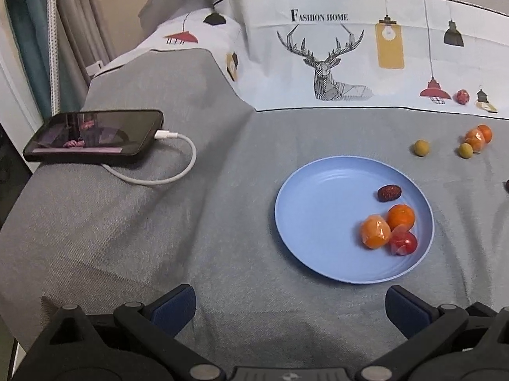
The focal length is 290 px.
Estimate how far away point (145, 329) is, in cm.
7.6
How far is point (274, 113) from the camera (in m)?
0.533
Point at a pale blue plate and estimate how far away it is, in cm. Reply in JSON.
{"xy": [323, 204], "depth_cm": 38.2}
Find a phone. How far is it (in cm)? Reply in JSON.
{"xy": [114, 138], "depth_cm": 23.3}
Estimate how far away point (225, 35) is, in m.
0.496
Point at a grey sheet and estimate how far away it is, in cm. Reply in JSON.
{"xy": [94, 240], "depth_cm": 18.0}
